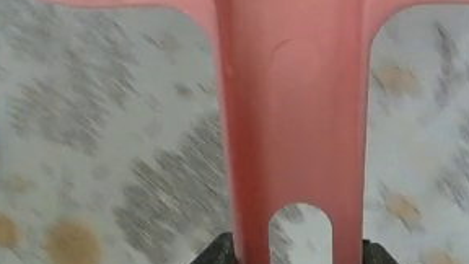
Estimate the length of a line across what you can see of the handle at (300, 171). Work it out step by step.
Actual size ≈ 2.5 cm
Opposite edges: (228, 171), (362, 171)
Apparent size = 362 - 228 = 134 px
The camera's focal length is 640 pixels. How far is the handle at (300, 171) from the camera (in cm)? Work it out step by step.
Depth = focal length · actual size / apparent size = 640 · 2.5 / 134 = 11.9 cm
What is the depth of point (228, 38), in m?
0.108
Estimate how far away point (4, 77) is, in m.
0.292
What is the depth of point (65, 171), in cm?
30.7
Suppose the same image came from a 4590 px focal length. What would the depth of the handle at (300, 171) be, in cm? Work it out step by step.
Depth = focal length · actual size / apparent size = 4590 · 2.5 / 134 = 85.6 cm
